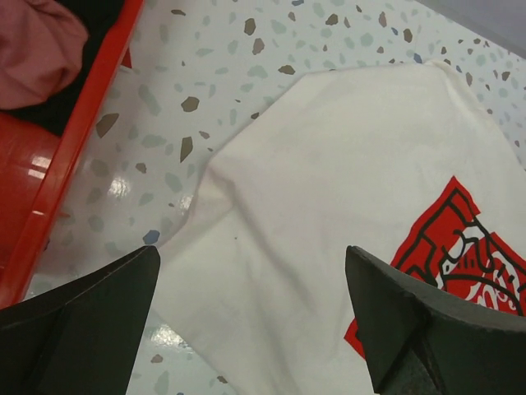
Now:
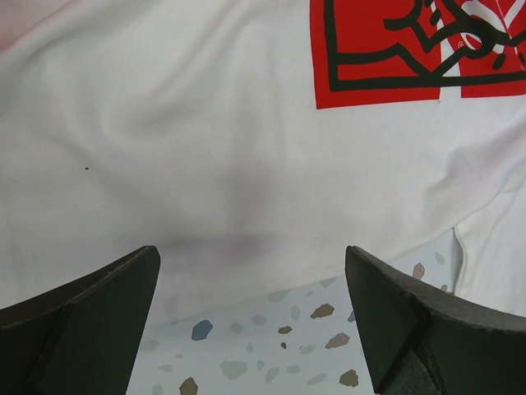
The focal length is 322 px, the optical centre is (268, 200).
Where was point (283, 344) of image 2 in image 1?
out of view
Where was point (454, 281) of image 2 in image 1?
out of view
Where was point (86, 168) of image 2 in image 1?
hidden
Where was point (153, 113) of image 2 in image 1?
hidden
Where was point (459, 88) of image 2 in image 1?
hidden
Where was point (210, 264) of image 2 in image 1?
out of view
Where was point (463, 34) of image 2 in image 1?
hidden
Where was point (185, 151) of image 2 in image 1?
[162, 323]
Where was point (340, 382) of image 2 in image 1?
out of view
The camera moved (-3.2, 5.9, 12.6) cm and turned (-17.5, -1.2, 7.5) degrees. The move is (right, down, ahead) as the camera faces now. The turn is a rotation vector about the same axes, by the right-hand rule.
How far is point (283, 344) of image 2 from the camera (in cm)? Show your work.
Same point in image 1: out of view, so can't triangulate
Depth: about 23.4 cm
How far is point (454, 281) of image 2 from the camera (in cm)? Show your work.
Same point in image 1: out of view, so can't triangulate
Depth: about 27.4 cm
